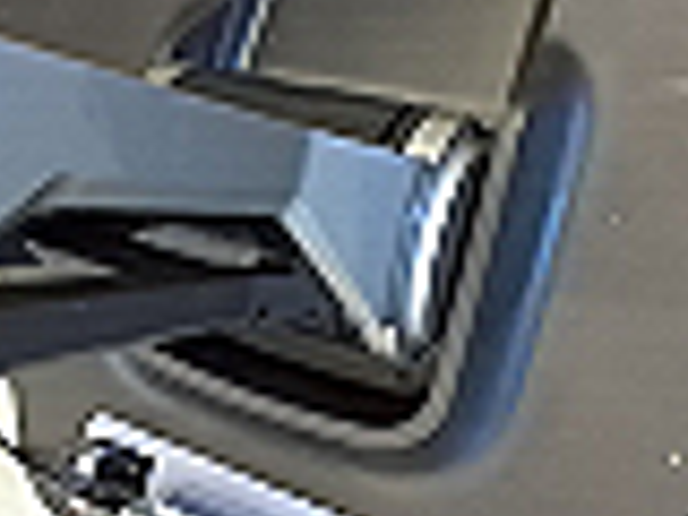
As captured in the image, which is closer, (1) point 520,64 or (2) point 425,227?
(2) point 425,227

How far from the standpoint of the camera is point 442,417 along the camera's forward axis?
368mm

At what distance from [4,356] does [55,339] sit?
0.047ft

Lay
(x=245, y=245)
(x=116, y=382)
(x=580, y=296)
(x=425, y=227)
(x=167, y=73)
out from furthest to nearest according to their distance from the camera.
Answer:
(x=116, y=382) → (x=167, y=73) → (x=580, y=296) → (x=425, y=227) → (x=245, y=245)

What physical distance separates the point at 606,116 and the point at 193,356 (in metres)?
0.262

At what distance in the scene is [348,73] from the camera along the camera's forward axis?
471mm

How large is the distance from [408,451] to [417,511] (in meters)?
0.033

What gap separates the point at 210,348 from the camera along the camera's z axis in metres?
0.472

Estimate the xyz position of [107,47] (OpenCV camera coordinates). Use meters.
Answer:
(-0.157, -0.140, 0.506)

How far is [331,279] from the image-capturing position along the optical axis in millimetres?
311

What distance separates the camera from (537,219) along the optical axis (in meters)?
0.371

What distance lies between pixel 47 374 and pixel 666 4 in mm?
426

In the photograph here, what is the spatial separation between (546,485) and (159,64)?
311 mm

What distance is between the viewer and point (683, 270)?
0.365 m

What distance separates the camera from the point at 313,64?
48.3 centimetres

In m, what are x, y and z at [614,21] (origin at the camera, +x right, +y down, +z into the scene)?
(0.133, -0.117, 0.385)

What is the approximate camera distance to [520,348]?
0.375m

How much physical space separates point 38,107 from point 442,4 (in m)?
0.330

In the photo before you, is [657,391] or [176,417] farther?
[176,417]

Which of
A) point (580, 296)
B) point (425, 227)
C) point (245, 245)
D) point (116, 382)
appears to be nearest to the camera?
point (245, 245)

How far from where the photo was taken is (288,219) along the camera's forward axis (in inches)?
10.73

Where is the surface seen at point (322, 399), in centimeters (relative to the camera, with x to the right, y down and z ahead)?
(-1.2, 7.8, 43.0)

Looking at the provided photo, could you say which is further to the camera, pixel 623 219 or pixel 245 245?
pixel 623 219
